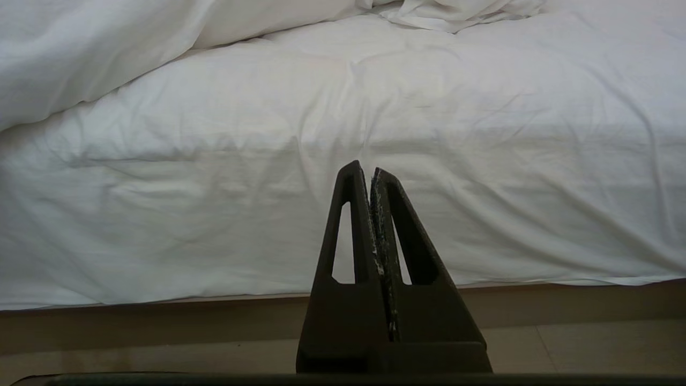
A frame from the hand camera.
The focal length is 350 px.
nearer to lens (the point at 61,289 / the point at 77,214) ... point at 77,214
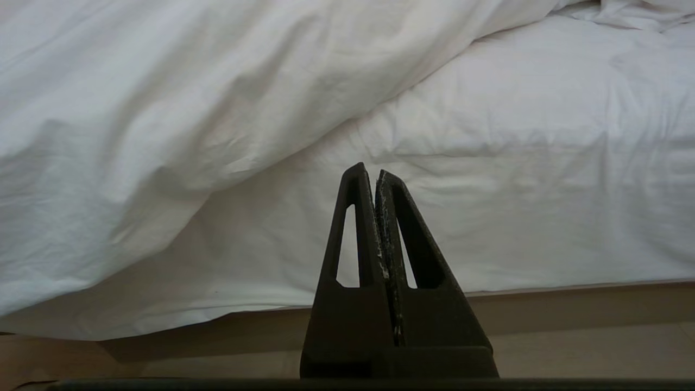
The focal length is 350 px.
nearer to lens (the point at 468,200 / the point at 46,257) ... point at 46,257
